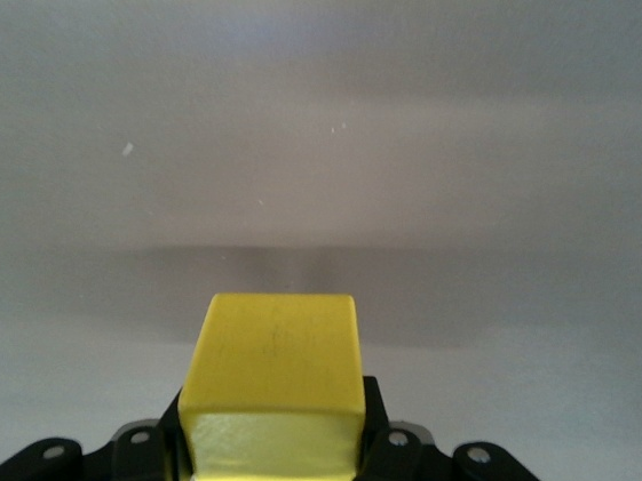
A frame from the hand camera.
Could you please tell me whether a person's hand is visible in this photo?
No, there is no person's hand visible in the photo.
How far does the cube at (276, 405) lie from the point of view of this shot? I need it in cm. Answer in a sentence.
By my estimate, the cube at (276, 405) is 11.6 centimeters from the camera.
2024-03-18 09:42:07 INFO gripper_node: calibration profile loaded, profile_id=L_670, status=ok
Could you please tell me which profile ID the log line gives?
The profile ID is L_670.
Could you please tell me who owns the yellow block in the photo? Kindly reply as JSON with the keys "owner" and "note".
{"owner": null, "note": "The photo can't show who owns the yellow block, so I can't tell."}
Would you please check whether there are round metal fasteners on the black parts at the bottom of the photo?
Yes, there are.
